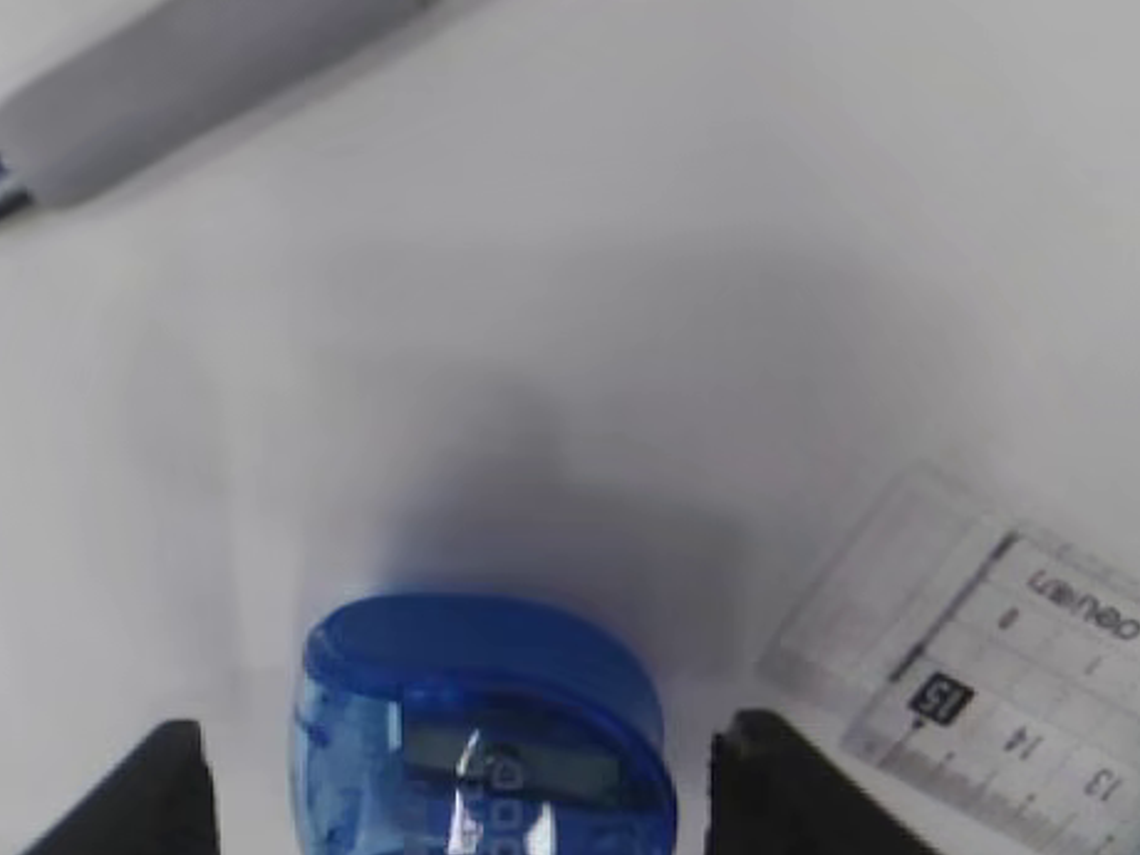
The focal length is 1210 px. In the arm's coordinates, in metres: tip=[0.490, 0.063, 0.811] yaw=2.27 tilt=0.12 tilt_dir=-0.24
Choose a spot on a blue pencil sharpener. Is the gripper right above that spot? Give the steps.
Blue pencil sharpener: at (482, 789)
Where the gripper would land: (457, 751)
Gap right in the picture ≈ 0.003 m
Gap up in the picture ≈ -0.004 m
Picture right, in the arm's axes = (cos(yaw), sin(yaw)) = (cos(2.27), sin(2.27)) = (-0.644, 0.765)
Picture up, in the arm's axes = (-sin(yaw), cos(yaw)) = (-0.765, -0.644)
Move = gap right × picture right + gap up × picture up = 0.003 × (-0.644, 0.765) + (-0.004) × (-0.765, -0.644) = (0.001, 0.005) m
New position = tip + move = (0.490, 0.063) + (0.001, 0.005) = (0.491, 0.068) m
Length of the move = √(0.001² + 0.005²) = 0.005 m
Lined up (within 0.02 m)? 0.005 < 0.02, so yes
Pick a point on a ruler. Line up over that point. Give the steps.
Ruler: at (995, 665)
Where the gripper would land: (457, 751)
Gap right in the picture ≈ 0.052 m
Gap up in the picture ≈ 0.009 m
Picture right, in the arm's axes = (cos(yaw), sin(yaw)) = (cos(2.27), sin(2.27)) = (-0.644, 0.765)
Picture up, in the arm's axes = (-sin(yaw), cos(yaw)) = (-0.765, -0.644)
Move = gap right × picture right + gap up × picture up = 0.052 × (-0.644, 0.765) + 0.009 × (-0.765, -0.644) = (-0.040, 0.034) m
New position = tip + move = (0.490, 0.063) + (-0.040, 0.034) = (0.450, 0.097) m
Length of the move = √((-0.040)² + 0.034²) = 0.052 m
Lined up already (within 0.02 m)? 0.052 ≥ 0.02, so no
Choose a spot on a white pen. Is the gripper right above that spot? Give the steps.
White pen: at (278, 16)
Where the gripper would land: (457, 751)
Gap right in the picture ≈ -0.016 m
Gap up in the picture ≈ 0.067 m
Picture right, in the arm's axes = (cos(yaw), sin(yaw)) = (cos(2.27), sin(2.27)) = (-0.644, 0.765)
Picture up, in the arm's axes = (-sin(yaw), cos(yaw)) = (-0.765, -0.644)
Move = gap right × picture right + gap up × picture up = -0.016 × (-0.644, 0.765) + 0.067 × (-0.765, -0.644) = (-0.041, -0.055) m
New position = tip + move = (0.490, 0.063) + (-0.041, -0.055) = (0.449, 0.008) m
Length of the move = √((-0.041)² + (-0.055)²) = 0.069 m
Lined up (within 0.02 m)? 0.069 ≥ 0.02, so no
